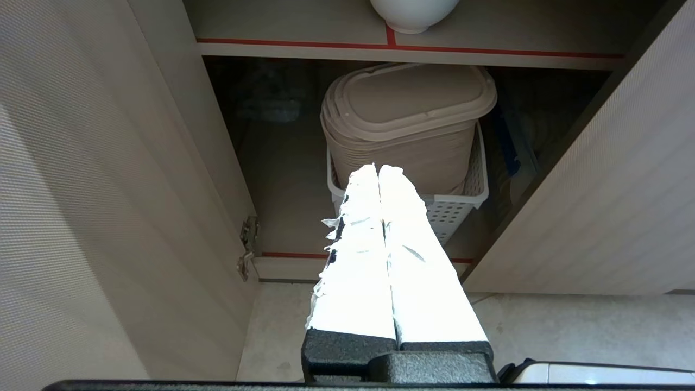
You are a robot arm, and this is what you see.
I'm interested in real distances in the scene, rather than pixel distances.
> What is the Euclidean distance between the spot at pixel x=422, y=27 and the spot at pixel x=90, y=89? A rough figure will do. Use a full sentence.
The direct distance between the spot at pixel x=422, y=27 and the spot at pixel x=90, y=89 works out to 332 mm.
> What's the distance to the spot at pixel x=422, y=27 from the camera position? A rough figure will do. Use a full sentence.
The z-distance from the camera to the spot at pixel x=422, y=27 is 404 mm.
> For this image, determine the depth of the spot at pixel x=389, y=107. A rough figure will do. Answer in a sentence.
The distance between the camera and the spot at pixel x=389, y=107 comes out to 485 mm.
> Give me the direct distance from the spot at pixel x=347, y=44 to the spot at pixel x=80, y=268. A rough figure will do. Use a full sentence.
In the real scene, the spot at pixel x=347, y=44 and the spot at pixel x=80, y=268 are separated by 334 mm, point to point.
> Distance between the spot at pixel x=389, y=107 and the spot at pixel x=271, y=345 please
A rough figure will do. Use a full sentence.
A string stretched from the spot at pixel x=389, y=107 to the spot at pixel x=271, y=345 would measure 502 mm.
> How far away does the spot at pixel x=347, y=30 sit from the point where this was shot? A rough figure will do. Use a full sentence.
The estimated depth of the spot at pixel x=347, y=30 from the camera is 415 mm.
